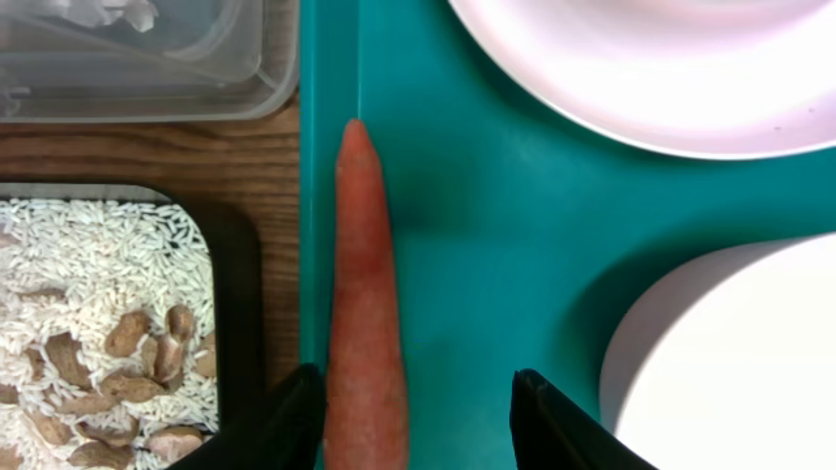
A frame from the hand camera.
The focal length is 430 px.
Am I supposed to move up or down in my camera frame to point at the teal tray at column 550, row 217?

up

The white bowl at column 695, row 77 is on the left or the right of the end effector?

right

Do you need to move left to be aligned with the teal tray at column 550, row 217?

no

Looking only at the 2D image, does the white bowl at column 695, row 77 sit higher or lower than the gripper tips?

higher

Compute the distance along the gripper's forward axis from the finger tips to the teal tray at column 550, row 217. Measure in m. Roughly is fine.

0.06

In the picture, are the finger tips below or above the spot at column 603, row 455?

above

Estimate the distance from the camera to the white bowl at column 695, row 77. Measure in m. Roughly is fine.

0.13

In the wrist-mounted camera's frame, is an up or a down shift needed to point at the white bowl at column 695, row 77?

up

